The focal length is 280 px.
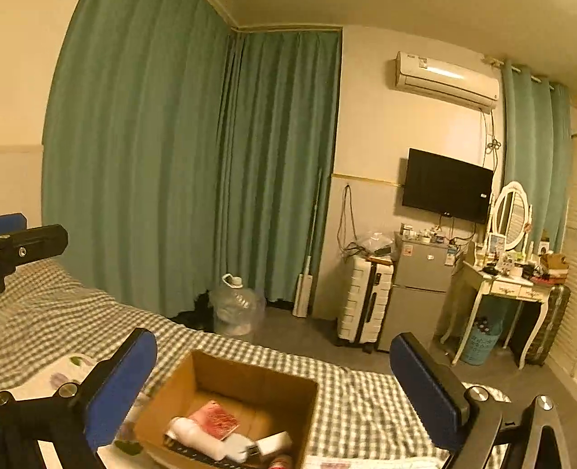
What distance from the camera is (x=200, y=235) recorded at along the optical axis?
2098mm

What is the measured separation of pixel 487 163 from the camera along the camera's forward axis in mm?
1751

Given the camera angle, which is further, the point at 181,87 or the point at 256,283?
the point at 256,283

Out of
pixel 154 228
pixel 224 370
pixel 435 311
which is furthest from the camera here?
pixel 435 311

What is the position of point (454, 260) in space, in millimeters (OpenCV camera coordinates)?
(1090, 157, 1599)

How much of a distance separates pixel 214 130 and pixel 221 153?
0.208 m

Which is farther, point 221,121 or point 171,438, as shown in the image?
point 221,121

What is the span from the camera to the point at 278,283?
2.320 meters

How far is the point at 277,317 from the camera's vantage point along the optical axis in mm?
2194

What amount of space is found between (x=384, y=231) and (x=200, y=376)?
1845 millimetres

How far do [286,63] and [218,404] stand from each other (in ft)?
7.810

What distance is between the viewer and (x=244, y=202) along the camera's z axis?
7.470ft

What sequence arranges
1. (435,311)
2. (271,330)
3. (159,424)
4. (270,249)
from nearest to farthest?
(159,424)
(435,311)
(271,330)
(270,249)

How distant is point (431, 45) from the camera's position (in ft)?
5.584

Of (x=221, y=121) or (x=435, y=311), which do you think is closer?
(x=435, y=311)

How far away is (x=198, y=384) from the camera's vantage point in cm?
43.8

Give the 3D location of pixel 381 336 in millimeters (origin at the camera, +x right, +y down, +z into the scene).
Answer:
(643, 683, 1745)

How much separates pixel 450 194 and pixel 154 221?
2.009 meters

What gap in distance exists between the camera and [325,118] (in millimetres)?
2045

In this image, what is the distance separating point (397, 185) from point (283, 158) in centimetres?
89.7

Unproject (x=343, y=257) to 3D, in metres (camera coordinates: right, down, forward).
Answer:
(0.428, 0.177, 2.140)

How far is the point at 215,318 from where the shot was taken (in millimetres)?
1697

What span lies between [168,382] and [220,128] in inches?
83.46
